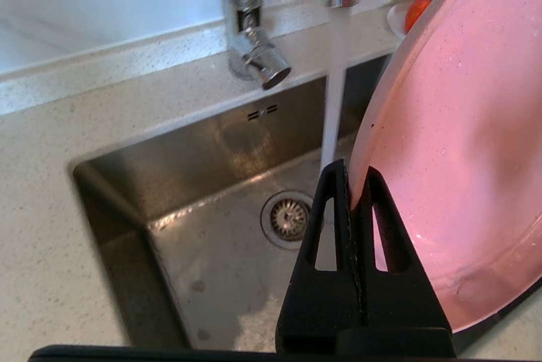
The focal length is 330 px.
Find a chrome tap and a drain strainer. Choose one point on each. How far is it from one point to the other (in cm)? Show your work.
Chrome tap: pixel (259, 64), depth ≈ 39.3 cm
Drain strainer: pixel (286, 209), depth ≈ 66.0 cm
Difference in the image plane ≈ 19.0 cm
Depth difference = 66.0 - 39.3 = 26.7 cm
Distance = √(difference in the image plane² + depth difference²) = √(19.0² + 26.7²) = 32.8 cm
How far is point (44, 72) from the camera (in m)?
0.386
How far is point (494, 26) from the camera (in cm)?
13.8
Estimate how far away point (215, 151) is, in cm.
53.3
